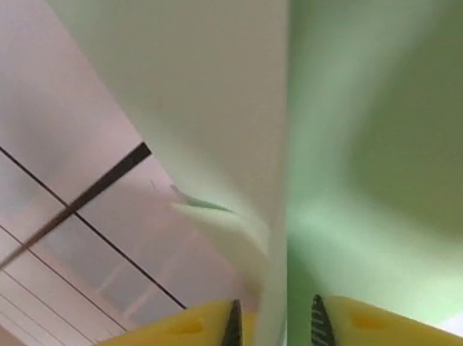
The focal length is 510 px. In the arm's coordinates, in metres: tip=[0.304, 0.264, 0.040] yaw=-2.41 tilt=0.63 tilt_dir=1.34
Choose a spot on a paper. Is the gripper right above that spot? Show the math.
Paper: pixel (435, 78)
Spot straight below the gripper: (329, 234)
Gap right in the image ≈ 0.011 m
Gap up in the image ≈ 0.044 m
Image right, in the arm's axes = (cos(yaw), sin(yaw)) = (cos(-2.41), sin(-2.41)) = (-0.744, -0.668)
Image up, in the arm's axes = (-sin(yaw), cos(yaw)) = (0.668, -0.744)
Move = gap right * image right + gap up * image up = 0.011 * (-0.744, -0.668) + 0.044 * (0.668, -0.744) = (0.021, -0.040) m
New position = tip + move = (0.304, 0.264) + (0.021, -0.040) = (0.325, 0.224) m
Length of the move = sqrt(0.021^2 + (-0.040)^2) = 0.045 m
Lined up (within 0.02 m)? 0.045 >= 0.02, so no
